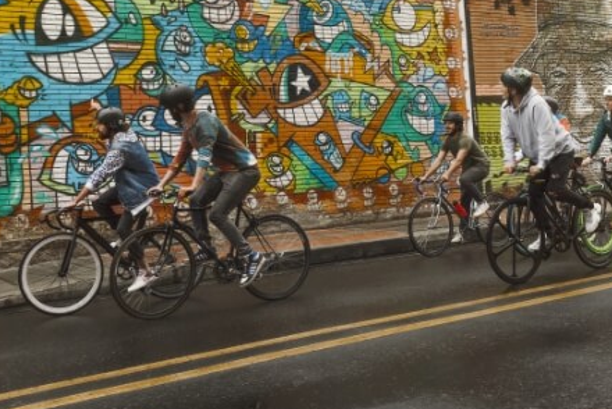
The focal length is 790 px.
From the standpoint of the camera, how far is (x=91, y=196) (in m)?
7.49

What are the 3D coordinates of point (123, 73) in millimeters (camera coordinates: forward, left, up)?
(11146, 2577, 1858)

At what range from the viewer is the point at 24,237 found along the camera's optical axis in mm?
10386

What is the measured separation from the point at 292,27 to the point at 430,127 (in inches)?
127

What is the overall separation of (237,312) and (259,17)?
22.8ft

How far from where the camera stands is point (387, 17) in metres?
13.7

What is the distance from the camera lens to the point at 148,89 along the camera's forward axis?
1138 centimetres

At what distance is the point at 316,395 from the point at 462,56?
11491mm

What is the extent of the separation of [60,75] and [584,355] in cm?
825

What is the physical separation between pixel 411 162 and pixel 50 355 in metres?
9.33

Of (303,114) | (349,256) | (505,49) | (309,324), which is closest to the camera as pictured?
(309,324)

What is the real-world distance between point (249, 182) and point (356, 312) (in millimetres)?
1589

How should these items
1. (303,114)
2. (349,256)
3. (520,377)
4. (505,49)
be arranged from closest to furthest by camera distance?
(520,377) → (349,256) → (303,114) → (505,49)

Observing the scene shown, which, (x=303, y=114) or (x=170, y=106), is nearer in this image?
(x=170, y=106)

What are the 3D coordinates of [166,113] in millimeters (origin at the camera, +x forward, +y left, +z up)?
(11627, 2050, 1343)

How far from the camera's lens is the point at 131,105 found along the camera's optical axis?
36.8 feet

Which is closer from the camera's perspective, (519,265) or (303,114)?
(519,265)

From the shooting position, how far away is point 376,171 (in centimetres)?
1351

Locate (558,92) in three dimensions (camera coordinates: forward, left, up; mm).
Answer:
(16135, -5253, 2325)

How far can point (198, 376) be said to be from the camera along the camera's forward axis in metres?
4.62

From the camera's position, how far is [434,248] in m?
9.72

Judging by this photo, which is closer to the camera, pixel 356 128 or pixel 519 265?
pixel 519 265

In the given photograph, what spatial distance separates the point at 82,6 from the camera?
10.9 metres
